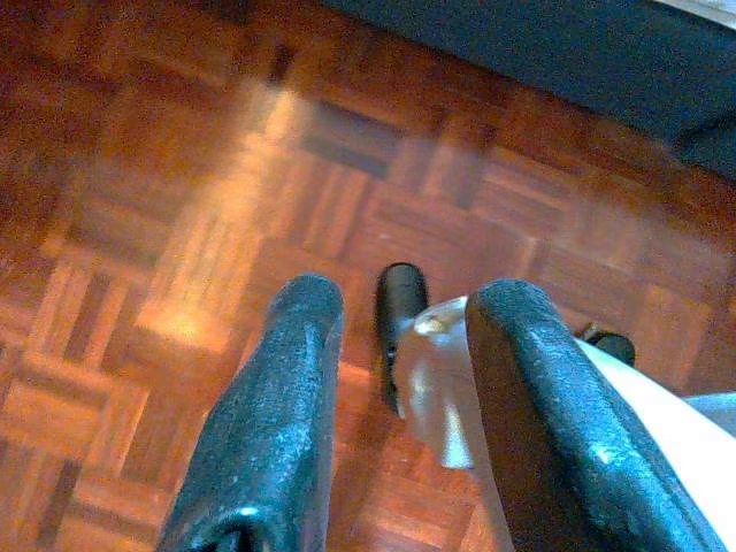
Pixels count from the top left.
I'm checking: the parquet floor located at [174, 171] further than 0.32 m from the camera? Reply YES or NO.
YES

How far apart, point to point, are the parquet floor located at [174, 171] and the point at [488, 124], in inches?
That's roughly 17.7 in.

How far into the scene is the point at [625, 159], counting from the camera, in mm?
Estimated at 668 mm.

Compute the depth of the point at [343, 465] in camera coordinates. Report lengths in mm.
663 mm.

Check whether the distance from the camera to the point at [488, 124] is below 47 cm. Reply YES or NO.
NO

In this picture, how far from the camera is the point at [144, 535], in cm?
Somewhere near 64.7 cm.

